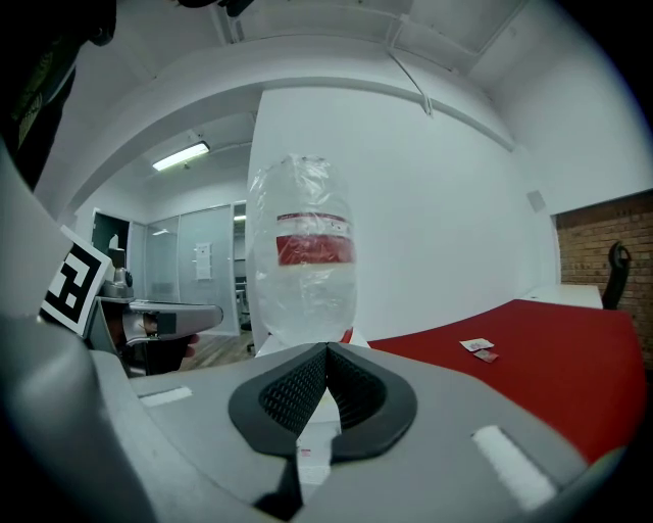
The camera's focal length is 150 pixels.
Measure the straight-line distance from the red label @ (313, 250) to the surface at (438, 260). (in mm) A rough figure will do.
roughly 606mm
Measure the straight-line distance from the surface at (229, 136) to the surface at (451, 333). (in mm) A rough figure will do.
roughly 3251mm
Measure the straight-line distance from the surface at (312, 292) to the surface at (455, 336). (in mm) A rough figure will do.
roughly 609mm
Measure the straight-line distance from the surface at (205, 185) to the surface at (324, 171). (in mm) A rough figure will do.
roughly 3262mm
